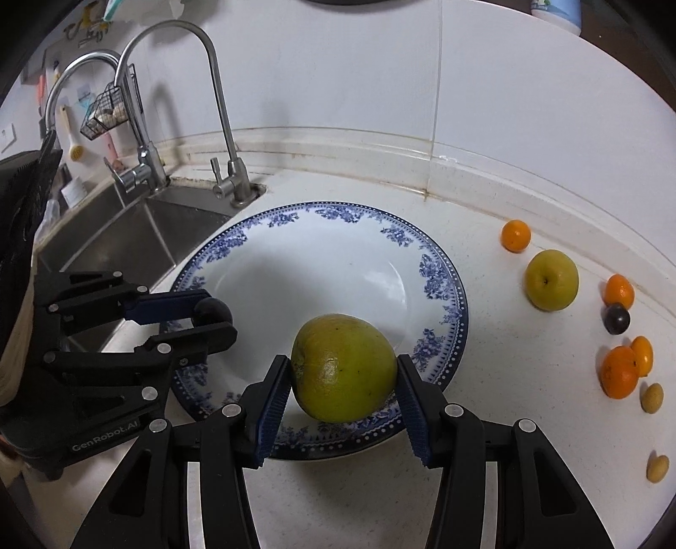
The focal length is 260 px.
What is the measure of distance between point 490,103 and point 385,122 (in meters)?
0.124

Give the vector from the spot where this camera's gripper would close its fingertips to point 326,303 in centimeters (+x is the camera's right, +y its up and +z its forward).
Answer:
(-1.2, 2.8, 4.7)

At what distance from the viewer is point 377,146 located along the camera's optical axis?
274 mm

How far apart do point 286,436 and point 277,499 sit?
38 mm

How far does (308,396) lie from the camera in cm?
9.5

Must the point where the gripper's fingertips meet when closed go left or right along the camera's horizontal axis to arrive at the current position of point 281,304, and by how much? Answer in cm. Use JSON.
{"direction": "left", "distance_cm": 4.3}

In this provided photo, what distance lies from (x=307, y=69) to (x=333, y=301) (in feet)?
0.940

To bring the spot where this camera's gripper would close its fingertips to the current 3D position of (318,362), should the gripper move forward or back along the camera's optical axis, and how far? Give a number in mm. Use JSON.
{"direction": "back", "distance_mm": 34}

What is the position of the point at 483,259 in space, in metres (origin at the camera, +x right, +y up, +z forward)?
(0.126, 0.027, 0.207)

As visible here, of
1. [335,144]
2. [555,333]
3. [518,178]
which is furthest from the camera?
[335,144]

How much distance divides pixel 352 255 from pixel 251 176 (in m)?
0.240

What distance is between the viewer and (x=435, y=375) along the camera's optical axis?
0.129m

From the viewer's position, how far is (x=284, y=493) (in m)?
0.101

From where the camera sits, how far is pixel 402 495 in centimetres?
9.8

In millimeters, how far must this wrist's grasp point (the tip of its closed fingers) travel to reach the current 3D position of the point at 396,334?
43

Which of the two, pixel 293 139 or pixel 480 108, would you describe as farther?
pixel 293 139

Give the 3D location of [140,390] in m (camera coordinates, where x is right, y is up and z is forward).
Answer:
(-0.080, -0.039, 0.074)

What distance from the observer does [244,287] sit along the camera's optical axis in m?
0.188

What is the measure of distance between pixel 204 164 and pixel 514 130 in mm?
504

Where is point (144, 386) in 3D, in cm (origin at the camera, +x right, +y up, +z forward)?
(-8.1, -3.9, 7.8)

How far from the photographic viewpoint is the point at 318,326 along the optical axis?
10.6 centimetres

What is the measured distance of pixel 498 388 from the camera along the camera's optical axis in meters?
0.132

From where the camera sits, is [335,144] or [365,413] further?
[335,144]

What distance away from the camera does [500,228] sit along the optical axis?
23.7 centimetres

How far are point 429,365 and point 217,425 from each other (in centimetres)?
11.1

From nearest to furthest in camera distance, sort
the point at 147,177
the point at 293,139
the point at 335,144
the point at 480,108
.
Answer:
the point at 480,108 → the point at 335,144 → the point at 293,139 → the point at 147,177

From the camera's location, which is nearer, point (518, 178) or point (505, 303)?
point (505, 303)
